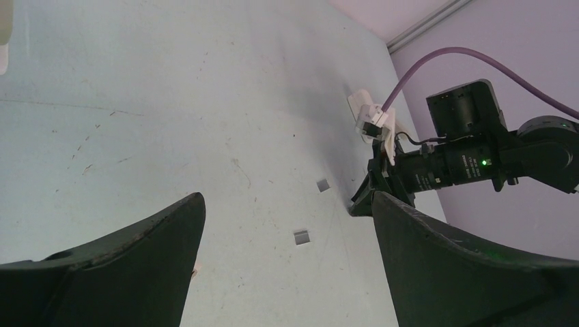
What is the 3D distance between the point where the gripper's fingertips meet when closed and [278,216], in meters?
0.230

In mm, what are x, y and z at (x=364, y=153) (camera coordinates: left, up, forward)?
(-145, 21, 574)

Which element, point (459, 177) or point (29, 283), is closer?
point (29, 283)

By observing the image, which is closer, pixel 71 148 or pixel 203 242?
pixel 71 148

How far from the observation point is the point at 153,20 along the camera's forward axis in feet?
1.144

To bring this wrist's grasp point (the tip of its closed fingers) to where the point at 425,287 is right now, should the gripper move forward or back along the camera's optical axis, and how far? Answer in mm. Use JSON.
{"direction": "back", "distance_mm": 58}

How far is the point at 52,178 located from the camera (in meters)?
0.231

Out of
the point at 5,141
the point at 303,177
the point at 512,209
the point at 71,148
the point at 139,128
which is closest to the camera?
the point at 5,141

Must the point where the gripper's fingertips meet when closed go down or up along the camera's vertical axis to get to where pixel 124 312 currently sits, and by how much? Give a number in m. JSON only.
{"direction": "down", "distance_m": 0.022}

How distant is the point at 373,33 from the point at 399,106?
233 mm

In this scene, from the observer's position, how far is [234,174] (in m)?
0.351

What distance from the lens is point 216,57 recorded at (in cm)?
39.6

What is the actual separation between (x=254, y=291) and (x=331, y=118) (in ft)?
1.096

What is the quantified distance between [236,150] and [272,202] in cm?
8.0

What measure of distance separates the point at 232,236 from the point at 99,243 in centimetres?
24.3

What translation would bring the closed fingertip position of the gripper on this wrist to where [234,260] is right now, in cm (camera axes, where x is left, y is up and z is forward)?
(5.9, -8.5, 16.3)

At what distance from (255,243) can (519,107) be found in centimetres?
70.5

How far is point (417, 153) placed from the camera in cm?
38.8

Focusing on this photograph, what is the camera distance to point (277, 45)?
1.649 ft

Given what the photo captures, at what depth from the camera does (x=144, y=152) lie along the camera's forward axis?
0.288 metres

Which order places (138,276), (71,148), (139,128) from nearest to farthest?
(138,276)
(71,148)
(139,128)

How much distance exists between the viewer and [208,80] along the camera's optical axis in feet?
1.230

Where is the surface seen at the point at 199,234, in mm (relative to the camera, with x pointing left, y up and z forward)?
(44, -34, 141)

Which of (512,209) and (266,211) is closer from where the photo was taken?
(266,211)

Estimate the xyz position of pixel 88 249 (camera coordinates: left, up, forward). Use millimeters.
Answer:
(55, -23, 79)

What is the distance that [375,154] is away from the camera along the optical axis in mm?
413

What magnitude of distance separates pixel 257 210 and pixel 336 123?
0.261 metres
